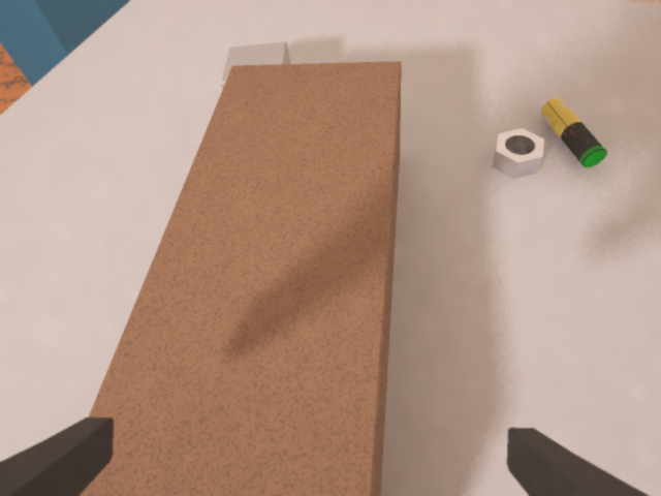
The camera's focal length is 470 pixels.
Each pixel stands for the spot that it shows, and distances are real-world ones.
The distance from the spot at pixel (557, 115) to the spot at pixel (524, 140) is 0.029 m.
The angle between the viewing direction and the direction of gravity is 36 degrees.
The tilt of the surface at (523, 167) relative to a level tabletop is 90 degrees.
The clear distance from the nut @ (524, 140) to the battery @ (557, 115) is 0.016 m.
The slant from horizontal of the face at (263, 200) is 0 degrees.
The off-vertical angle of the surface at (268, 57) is 90 degrees.
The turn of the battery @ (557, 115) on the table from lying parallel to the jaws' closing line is 76 degrees.
